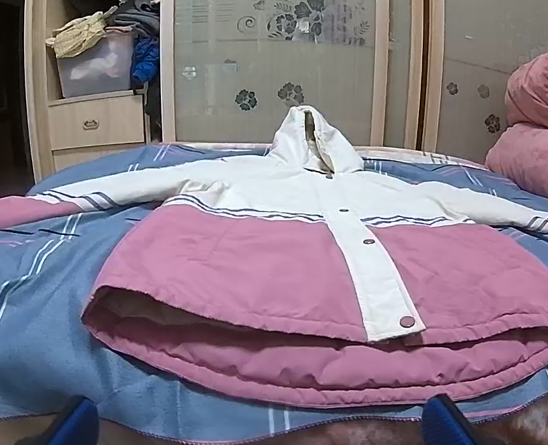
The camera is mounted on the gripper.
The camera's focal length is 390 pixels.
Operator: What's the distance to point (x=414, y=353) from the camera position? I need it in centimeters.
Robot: 33.0
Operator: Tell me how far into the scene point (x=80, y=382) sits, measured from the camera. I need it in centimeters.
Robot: 29.0
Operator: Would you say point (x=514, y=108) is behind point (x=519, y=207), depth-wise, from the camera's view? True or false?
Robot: True
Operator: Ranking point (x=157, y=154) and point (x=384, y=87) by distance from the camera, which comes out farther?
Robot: point (x=384, y=87)
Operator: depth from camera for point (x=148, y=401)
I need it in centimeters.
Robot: 29.0
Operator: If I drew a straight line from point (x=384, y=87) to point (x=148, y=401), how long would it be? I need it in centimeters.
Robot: 135.2
